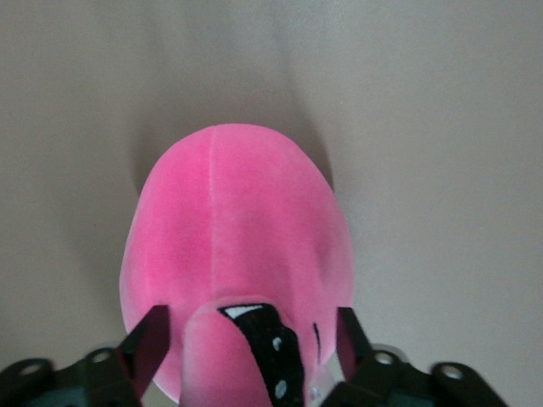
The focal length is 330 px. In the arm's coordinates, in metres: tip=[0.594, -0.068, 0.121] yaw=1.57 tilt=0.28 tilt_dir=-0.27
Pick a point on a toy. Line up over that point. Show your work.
Toy: pixel (255, 340)
Spot straight below the gripper: (272, 231)
Error right in the image: about 0.006 m, ignoring height (the point only appears left of the landing spot because of the viewpoint)
Error up in the image: about 0.024 m, ignoring height (the point only appears below the landing spot because of the viewpoint)
Image right, in the arm's axes = (cos(yaw), sin(yaw)) = (cos(1.57), sin(1.57)) = (0.001, 1.000)
Image up, in the arm's axes = (-sin(yaw), cos(yaw)) = (-1.000, 0.001)
Move = error right * image right + error up * image up = 0.006 * (0.001, 1.000) + 0.024 * (-1.000, 0.001) = (-0.024, 0.006) m
Goal = tip + move = (0.594, -0.068) + (-0.024, 0.006) = (0.570, -0.062) m
Distance to move = sqrt((-0.024)^2 + 0.006^2) = 0.025 m
Lined up to begin with (within 0.02 m)? 0.025 >= 0.02, so no
